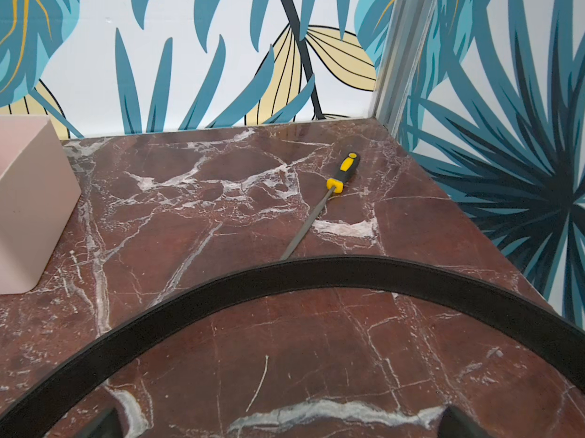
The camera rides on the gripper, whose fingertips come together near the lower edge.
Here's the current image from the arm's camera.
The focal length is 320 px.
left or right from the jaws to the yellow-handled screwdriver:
right
